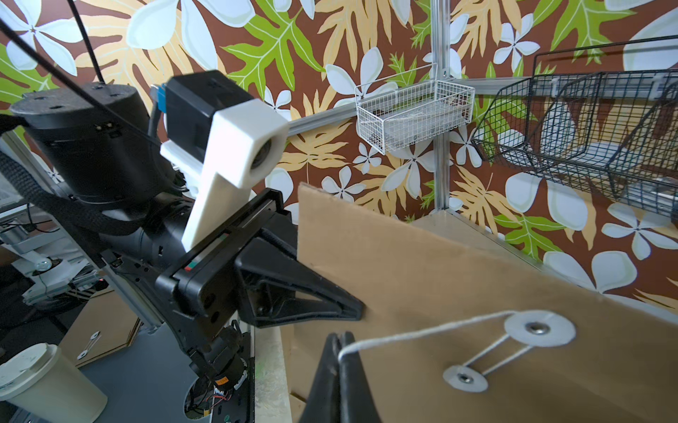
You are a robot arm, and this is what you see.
| depth of the round closure disc near (538,328) (cm) | 10.4 |
| the round closure disc near (538,328) to the surface at (109,147) dist (cm) | 24.2 |
| depth at the surface at (178,402) (cm) | 51.2 |
| depth excess of the surface at (354,197) over the surface at (109,147) (cm) | 66.0 |
| larger camera distance the surface at (474,258) or the surface at (440,155) | surface at (440,155) |
